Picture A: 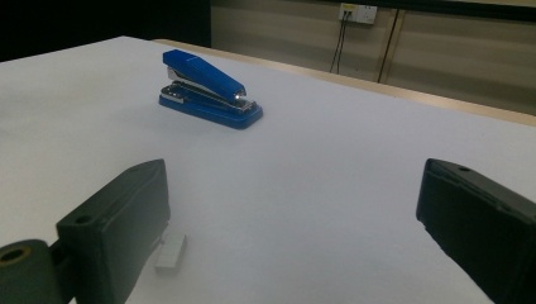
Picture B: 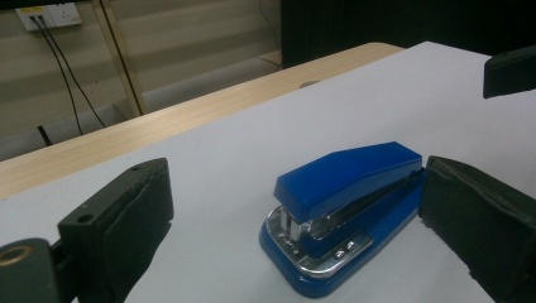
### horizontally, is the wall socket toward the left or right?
Left.

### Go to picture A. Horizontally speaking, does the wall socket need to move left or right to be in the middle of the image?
Left.

